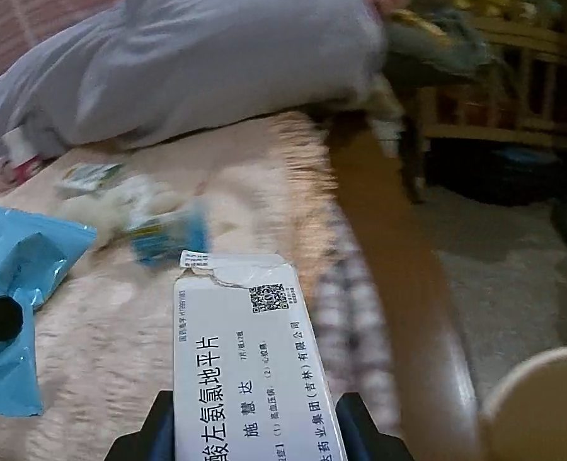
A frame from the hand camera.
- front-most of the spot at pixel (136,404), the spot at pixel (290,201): the spot at pixel (136,404)
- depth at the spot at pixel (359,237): 29.0 cm
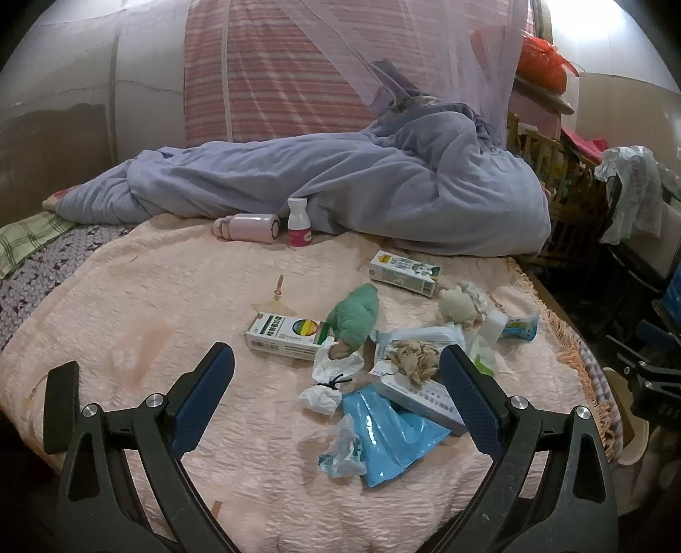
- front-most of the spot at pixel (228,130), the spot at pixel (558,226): the spot at pixel (558,226)
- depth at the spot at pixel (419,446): 19.1 cm
